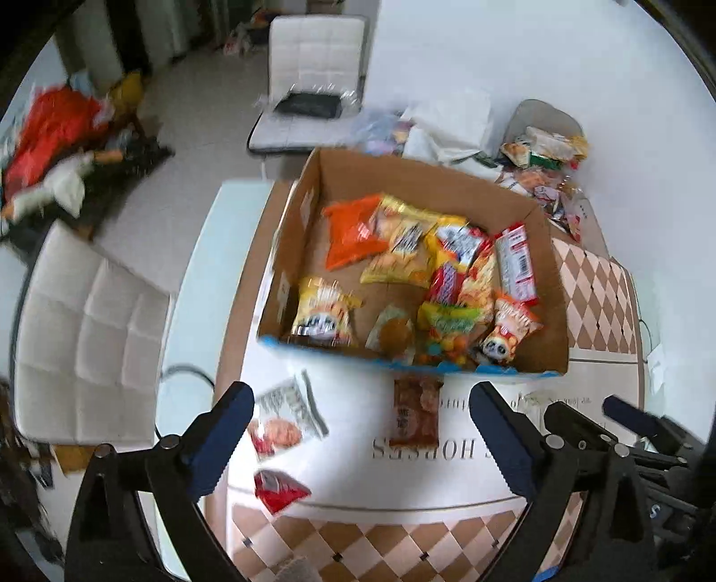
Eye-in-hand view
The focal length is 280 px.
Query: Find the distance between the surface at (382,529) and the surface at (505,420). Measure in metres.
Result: 0.31
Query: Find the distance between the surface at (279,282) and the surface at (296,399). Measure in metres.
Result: 0.14
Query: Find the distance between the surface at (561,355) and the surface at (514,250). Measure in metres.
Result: 0.18
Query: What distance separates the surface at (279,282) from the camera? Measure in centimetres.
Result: 27
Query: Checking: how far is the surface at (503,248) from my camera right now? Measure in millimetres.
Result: 396
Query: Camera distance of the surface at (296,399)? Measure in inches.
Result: 12
